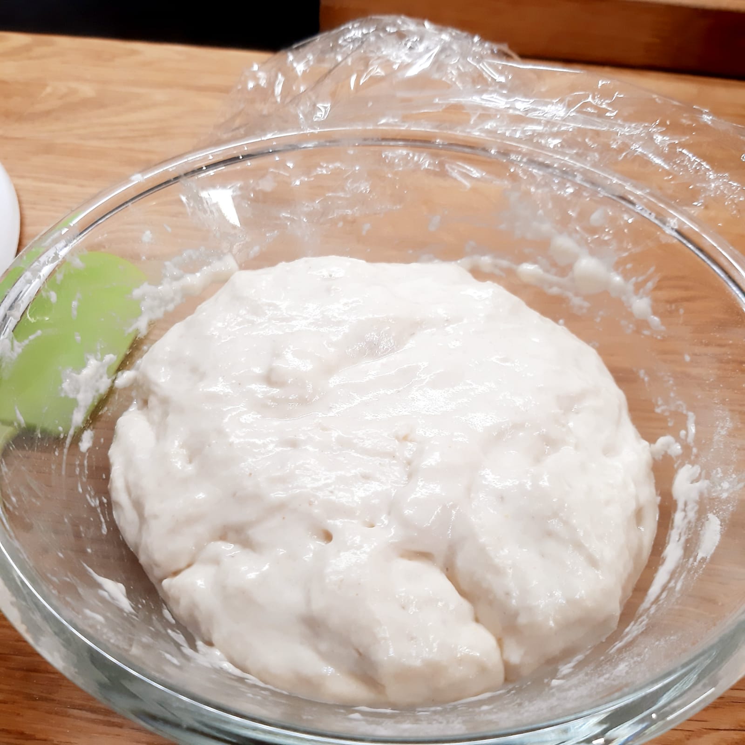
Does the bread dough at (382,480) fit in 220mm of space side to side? Yes
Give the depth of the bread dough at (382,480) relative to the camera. 318mm
